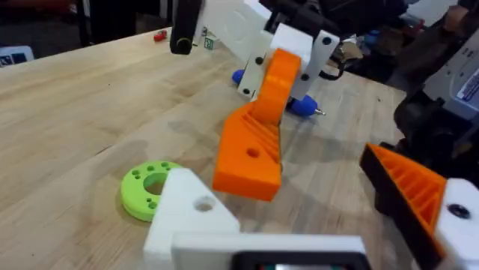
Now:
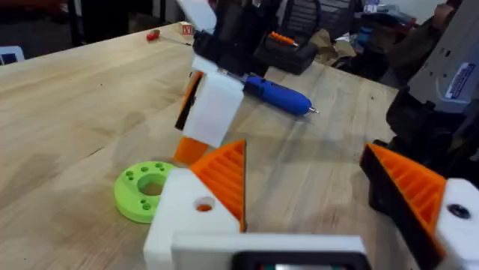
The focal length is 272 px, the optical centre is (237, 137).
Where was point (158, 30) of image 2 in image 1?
[165, 31]
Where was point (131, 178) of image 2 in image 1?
[137, 177]
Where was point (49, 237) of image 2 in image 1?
[56, 234]
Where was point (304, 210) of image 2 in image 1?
[309, 211]
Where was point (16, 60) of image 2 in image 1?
[25, 60]
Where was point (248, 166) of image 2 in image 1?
hidden
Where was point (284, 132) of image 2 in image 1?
[290, 133]
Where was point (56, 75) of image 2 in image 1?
[65, 75]
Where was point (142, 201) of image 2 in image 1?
[148, 200]
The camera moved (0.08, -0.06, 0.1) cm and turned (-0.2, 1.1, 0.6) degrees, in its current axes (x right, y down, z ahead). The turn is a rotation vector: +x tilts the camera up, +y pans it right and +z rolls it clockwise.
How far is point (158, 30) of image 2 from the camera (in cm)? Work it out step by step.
In image 1: (165, 31)
Lens distortion: small
Without the rotation = (165, 31) rotated by (0.2, -1.1, -0.6) degrees = (158, 30)
Parallax in x = 158 - 158 = 0 px, too small to triangulate
Estimated depth: about 83.2 cm
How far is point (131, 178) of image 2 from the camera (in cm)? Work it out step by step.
In image 1: (137, 177)
Lens distortion: small
Without the rotation = (137, 177) rotated by (0.2, -1.1, -0.6) degrees = (132, 177)
Parallax in x = 132 - 131 = 1 px, too small to triangulate
Estimated depth: about 33.9 cm
